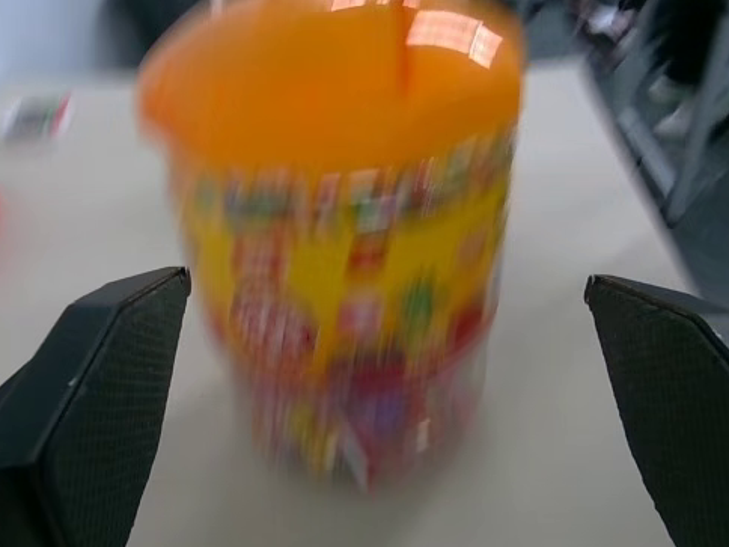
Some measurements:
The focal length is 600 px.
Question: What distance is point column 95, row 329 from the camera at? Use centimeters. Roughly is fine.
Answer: 7cm

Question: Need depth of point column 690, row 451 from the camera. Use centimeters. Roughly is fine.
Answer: 7cm

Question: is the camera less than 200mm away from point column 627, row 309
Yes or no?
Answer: yes

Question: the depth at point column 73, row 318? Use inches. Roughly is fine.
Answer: 3in

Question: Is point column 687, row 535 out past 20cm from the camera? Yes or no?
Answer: no

